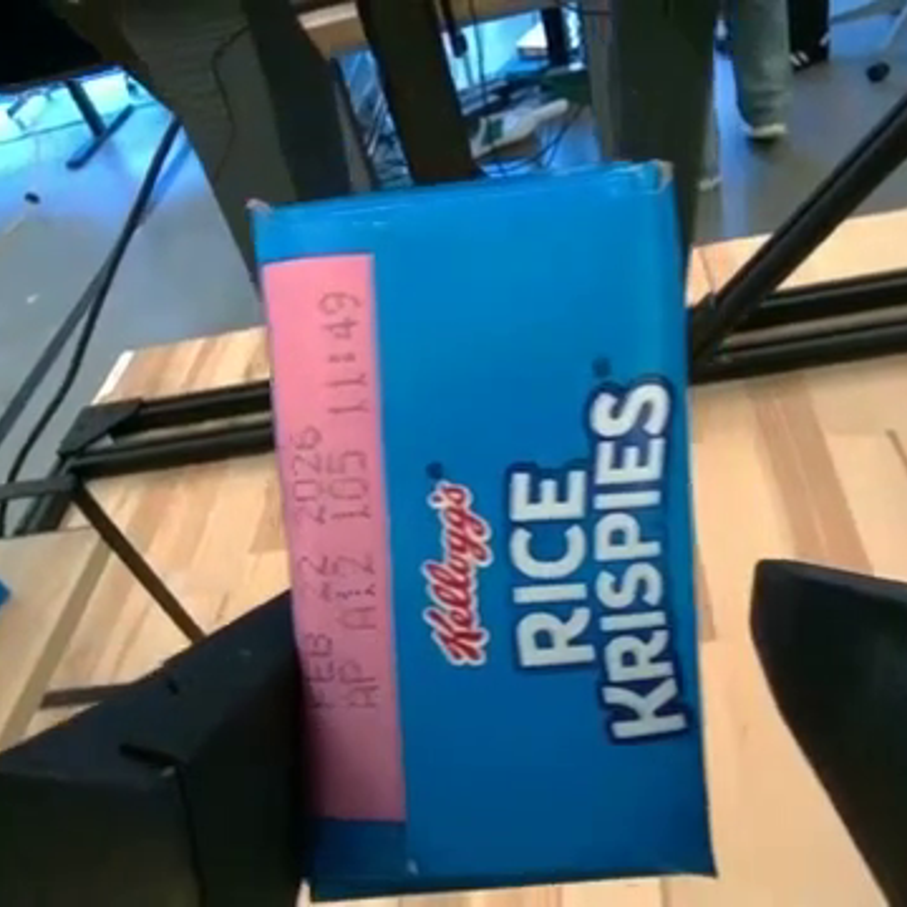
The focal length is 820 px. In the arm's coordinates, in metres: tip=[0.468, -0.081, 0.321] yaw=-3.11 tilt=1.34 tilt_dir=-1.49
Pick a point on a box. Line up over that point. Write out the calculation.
Box: at (474, 301)
Where the gripper would land: (553, 602)
Error right in the picture: about 0.000 m
Error up in the picture: about -0.004 m
Picture right, in the arm's axes = (cos(yaw), sin(yaw)) = (cos(-3.11), sin(-3.11)) = (-1.000, -0.032)
Picture up, in the arm's axes = (-sin(yaw), cos(yaw)) = (0.032, -1.000)
Move = error right * picture right + error up * picture up = 0.000 * (-1.000, -0.032) + (-0.004) * (0.032, -1.000) = (0.000, 0.004) m
Target = tip + move = (0.468, -0.081) + (0.000, 0.004) = (0.468, -0.077) m
Length of the move = sqrt(0.000^2 + 0.004^2) = 0.004 m
Already lined up (within 0.02 m)? 0.004 < 0.02, so yes
